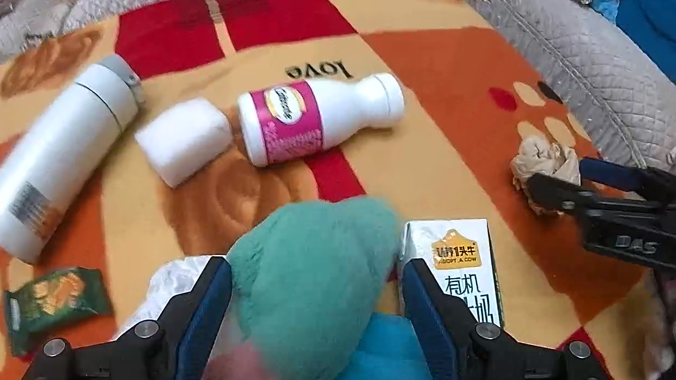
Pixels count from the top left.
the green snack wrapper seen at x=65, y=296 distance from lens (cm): 15.5
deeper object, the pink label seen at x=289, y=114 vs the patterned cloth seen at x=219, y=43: patterned cloth
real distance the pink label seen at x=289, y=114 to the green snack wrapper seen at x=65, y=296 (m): 0.182
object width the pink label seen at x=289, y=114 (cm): 3.7
